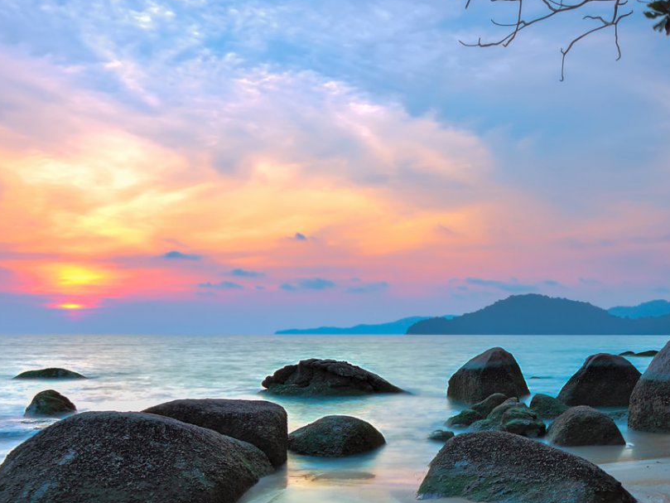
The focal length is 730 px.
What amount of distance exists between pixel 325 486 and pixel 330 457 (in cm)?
216

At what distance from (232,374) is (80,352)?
30.7m

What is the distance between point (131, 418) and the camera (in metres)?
6.56

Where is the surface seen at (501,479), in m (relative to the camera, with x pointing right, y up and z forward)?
(1.34, -1.83, 5.56)

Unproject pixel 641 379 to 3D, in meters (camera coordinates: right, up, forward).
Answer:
(4.61, -1.93, 10.32)

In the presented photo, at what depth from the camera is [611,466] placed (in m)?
7.24

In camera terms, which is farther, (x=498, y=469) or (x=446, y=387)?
(x=446, y=387)

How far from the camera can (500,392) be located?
16350 millimetres

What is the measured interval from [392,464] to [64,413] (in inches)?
355

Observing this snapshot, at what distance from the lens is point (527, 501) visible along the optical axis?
5208 mm

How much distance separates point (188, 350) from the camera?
63017 mm

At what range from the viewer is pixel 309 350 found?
71.3 meters

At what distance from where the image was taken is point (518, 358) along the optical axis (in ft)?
147

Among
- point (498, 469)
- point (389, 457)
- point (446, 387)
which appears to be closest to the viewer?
point (498, 469)

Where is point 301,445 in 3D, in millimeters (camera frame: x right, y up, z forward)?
(-414, -2635, 9724)

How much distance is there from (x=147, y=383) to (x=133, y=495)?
22285mm

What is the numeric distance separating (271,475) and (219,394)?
14626 millimetres

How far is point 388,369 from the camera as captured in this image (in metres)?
33.1

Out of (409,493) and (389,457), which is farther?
(389,457)

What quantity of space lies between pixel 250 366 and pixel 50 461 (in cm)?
3270

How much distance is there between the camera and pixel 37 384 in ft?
83.6

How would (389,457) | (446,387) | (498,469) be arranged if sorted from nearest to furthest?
(498,469)
(389,457)
(446,387)
